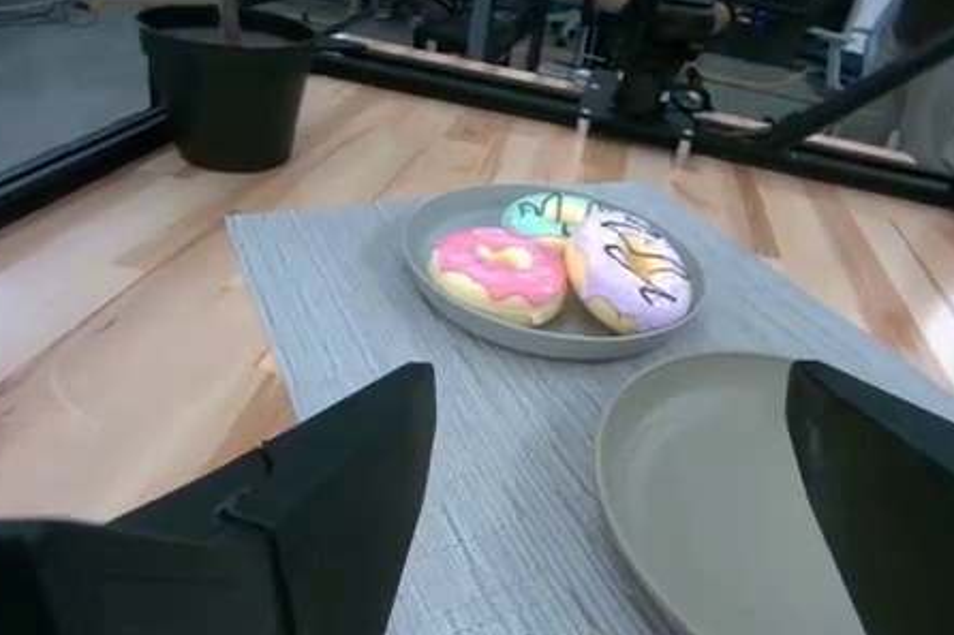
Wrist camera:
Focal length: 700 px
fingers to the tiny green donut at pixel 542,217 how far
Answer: ~35.8 centimeters
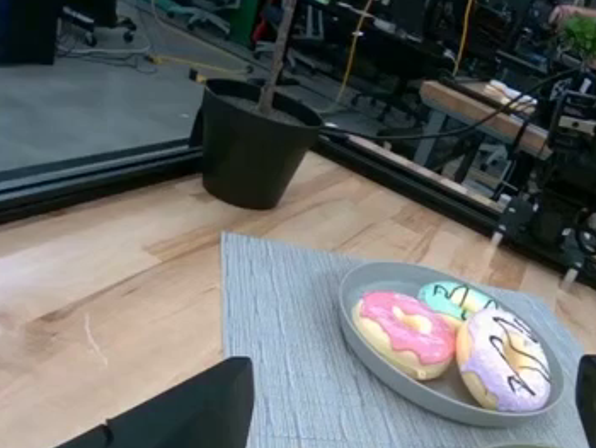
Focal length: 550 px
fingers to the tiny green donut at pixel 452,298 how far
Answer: ~36.6 centimeters
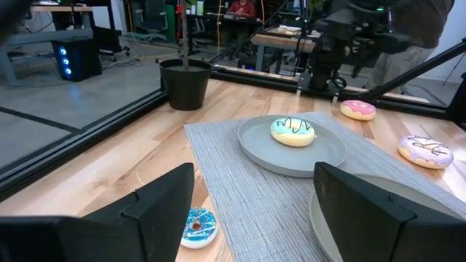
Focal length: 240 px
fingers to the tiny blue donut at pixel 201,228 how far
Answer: ~17.5 centimeters
